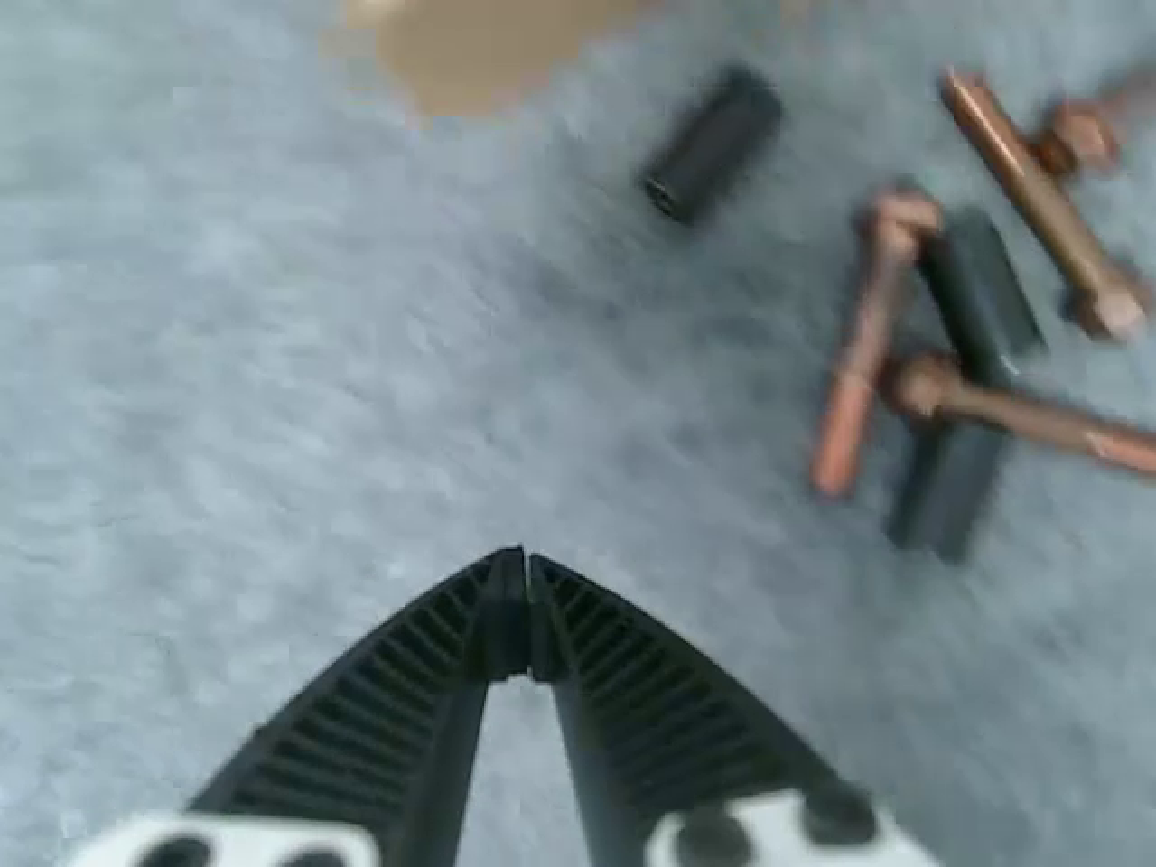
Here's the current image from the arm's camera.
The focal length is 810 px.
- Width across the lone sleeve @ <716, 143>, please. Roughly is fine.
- roughly 2 cm
